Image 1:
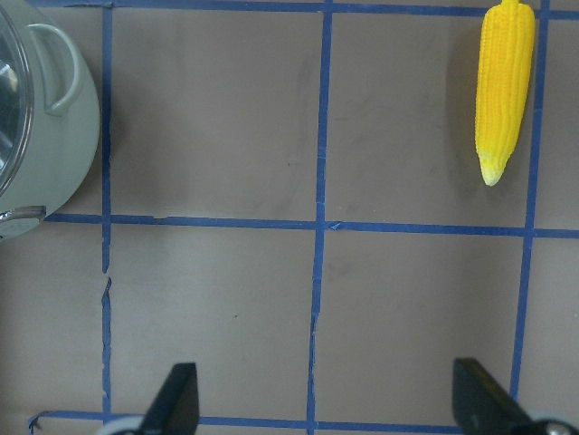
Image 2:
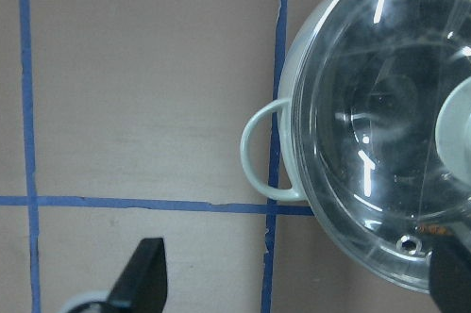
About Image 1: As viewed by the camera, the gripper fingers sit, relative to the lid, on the right.
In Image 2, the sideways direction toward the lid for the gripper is right.
